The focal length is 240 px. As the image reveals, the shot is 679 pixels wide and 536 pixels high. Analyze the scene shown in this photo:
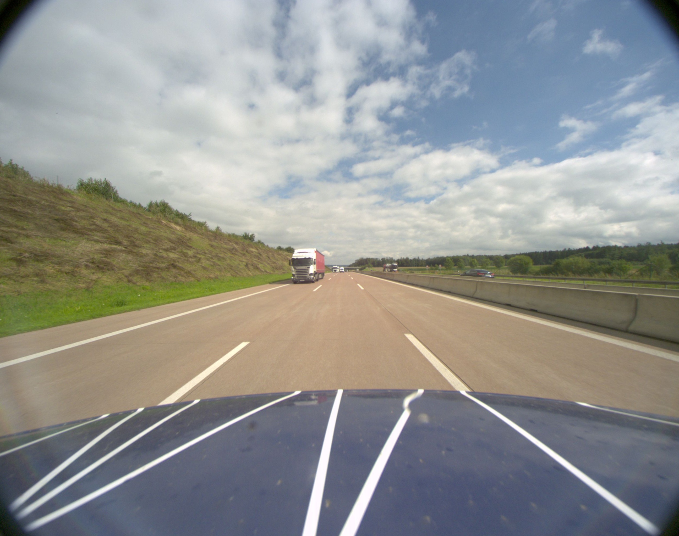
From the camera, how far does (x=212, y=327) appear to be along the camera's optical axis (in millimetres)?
7224

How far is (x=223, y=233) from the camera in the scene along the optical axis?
53.5 metres

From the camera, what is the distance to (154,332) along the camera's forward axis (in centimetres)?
683

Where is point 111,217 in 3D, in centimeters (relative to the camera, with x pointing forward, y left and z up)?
(2423, 2330, 540)

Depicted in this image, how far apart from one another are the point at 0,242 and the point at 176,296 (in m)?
8.16

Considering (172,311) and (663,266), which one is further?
(663,266)

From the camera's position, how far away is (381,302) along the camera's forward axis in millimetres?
11208

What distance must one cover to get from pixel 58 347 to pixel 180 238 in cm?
3062

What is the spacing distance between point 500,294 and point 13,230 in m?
25.7

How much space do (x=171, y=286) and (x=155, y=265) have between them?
10.1 ft

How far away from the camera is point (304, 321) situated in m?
7.65

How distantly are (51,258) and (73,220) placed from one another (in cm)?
791

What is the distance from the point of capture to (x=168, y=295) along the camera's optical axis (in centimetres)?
1631

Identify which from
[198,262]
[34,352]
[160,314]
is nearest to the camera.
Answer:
[34,352]

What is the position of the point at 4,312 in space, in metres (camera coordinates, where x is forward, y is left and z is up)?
(9.17, 12.92, -1.61)

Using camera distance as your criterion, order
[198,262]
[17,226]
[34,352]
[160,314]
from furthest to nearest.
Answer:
[198,262], [17,226], [160,314], [34,352]

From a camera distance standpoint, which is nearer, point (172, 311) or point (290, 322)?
point (290, 322)

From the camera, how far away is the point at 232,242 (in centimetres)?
5078

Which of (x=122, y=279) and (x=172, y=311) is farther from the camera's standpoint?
(x=122, y=279)

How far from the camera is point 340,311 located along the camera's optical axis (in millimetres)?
9148

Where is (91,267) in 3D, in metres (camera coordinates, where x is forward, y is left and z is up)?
(14.83, 15.54, 0.23)

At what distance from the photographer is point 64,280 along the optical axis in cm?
1265

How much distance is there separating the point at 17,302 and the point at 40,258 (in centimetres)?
474
